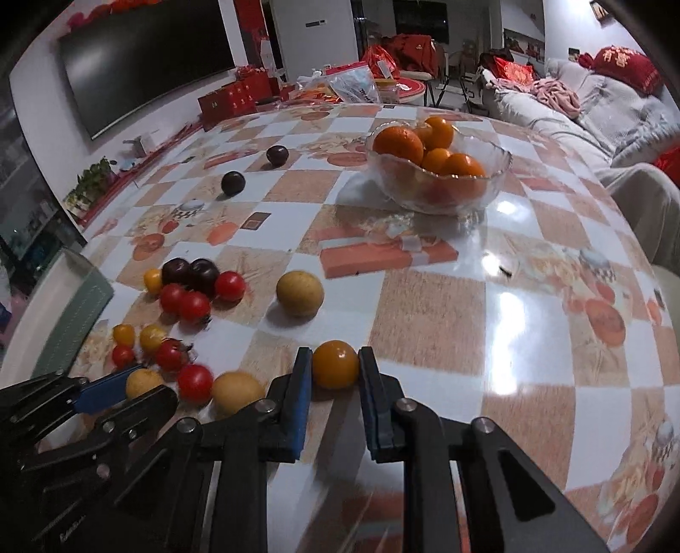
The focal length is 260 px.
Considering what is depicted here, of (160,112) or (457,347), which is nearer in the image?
(457,347)

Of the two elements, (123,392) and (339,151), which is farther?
(339,151)

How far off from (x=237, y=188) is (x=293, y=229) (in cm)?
10.5

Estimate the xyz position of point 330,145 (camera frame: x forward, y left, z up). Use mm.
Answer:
(304, 4, 190)

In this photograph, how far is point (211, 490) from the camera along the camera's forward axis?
9.5cm

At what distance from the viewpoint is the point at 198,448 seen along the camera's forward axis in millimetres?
61

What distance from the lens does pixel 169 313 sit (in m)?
0.16

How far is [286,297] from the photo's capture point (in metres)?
0.14

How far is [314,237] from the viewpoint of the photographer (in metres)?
0.19

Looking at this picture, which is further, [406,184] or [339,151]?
[339,151]

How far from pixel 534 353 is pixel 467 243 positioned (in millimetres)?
92

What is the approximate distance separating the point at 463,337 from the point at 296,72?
201.27 inches

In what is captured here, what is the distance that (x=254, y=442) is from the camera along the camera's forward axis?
0.204 feet

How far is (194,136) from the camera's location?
5.729ft

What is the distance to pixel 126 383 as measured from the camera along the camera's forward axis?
0.11 meters

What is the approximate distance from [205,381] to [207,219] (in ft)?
0.59

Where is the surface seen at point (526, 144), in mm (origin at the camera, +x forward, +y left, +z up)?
(275, -301, 228)

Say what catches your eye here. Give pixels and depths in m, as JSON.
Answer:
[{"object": "small orange fruit", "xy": [336, 364], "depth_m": 0.110}]
